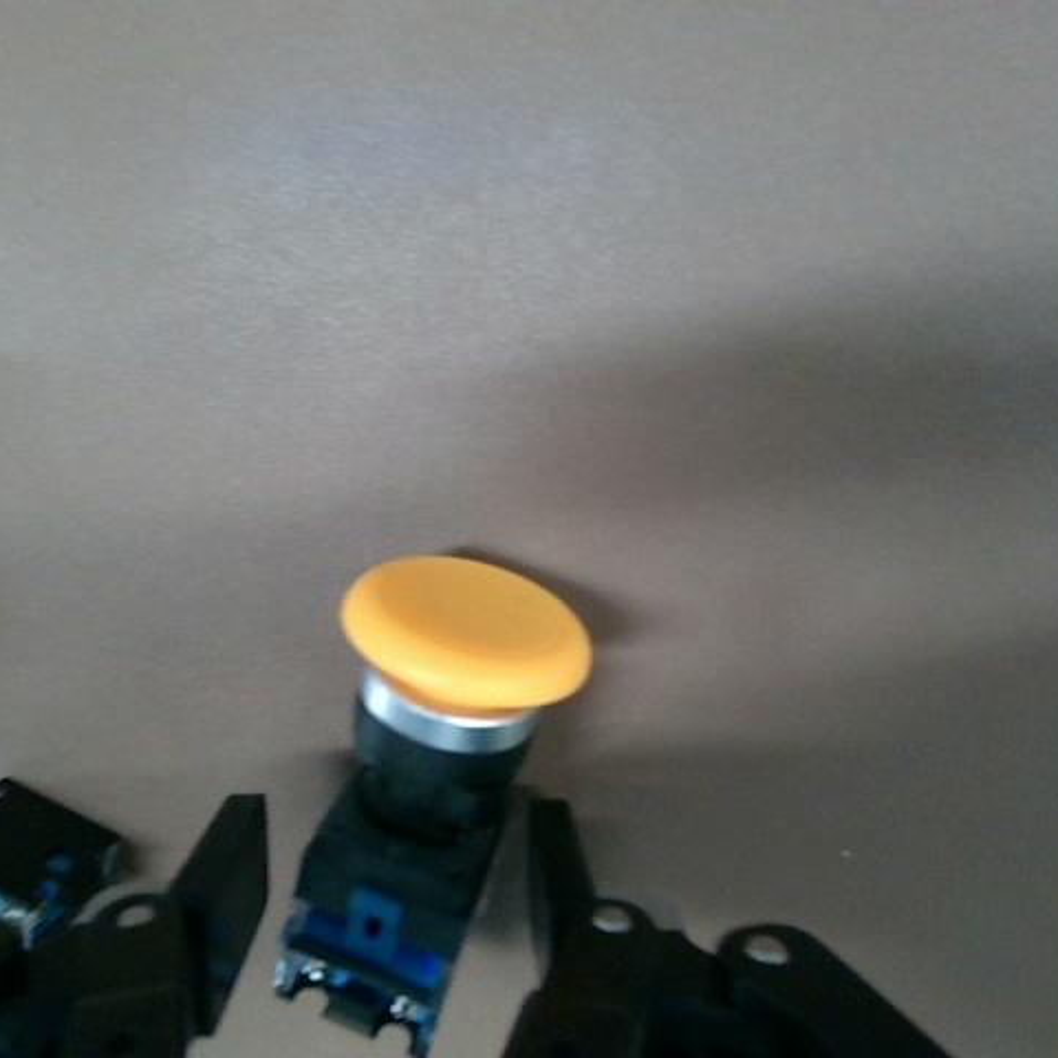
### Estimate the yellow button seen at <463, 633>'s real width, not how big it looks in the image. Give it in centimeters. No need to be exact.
Approx. 4 centimeters

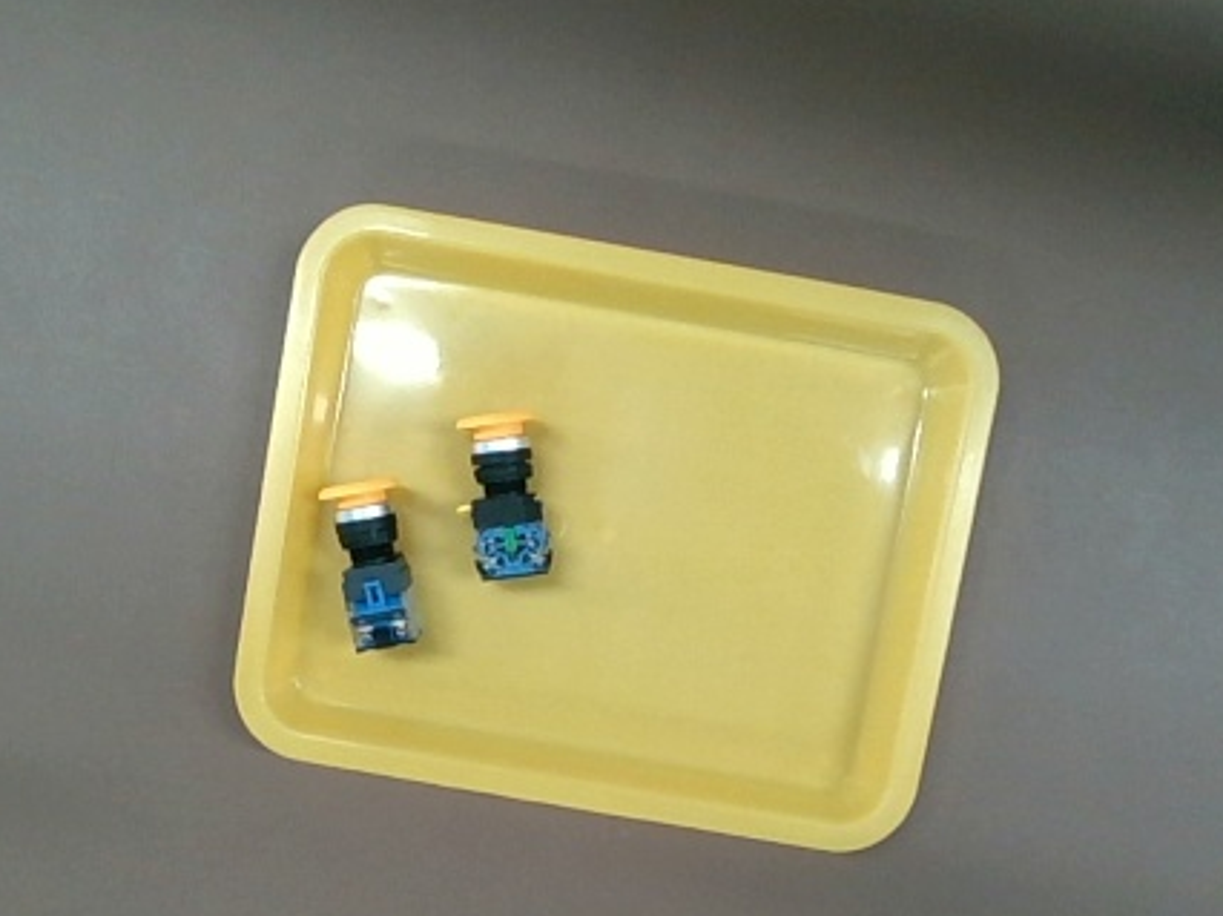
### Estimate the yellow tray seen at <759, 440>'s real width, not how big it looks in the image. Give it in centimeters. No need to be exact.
Approx. 33 centimeters

